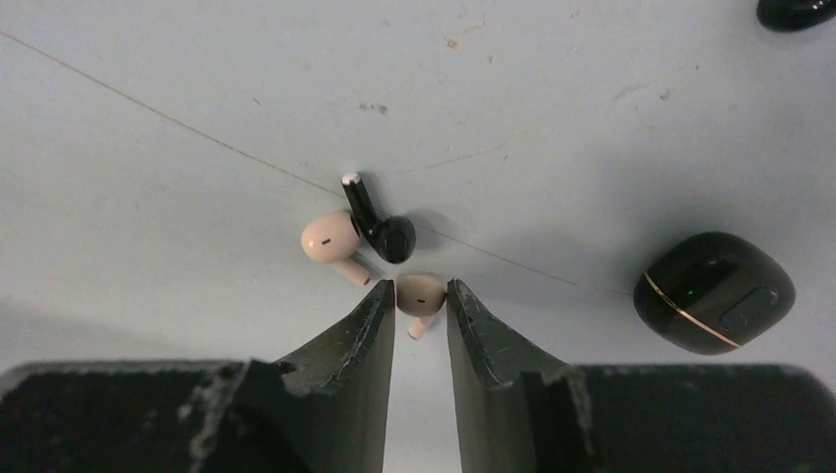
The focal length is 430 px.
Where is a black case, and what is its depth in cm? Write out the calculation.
Pixel: (713, 293)
Opposite edges: (667, 340), (759, 249)
Span in pixels = sqrt((759 - 667)^2 + (340 - 249)^2) = 129 px
True span: about 4.4 cm
Depth = focal length * true span / span in pixels = 430 * 4.4 / 129 = 14.7 cm
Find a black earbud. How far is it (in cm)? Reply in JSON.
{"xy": [383, 232], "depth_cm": 12.8}
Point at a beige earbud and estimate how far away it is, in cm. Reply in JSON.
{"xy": [422, 296], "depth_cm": 15.0}
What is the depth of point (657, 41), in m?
0.112
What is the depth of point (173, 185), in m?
0.126
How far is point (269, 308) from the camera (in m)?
0.158
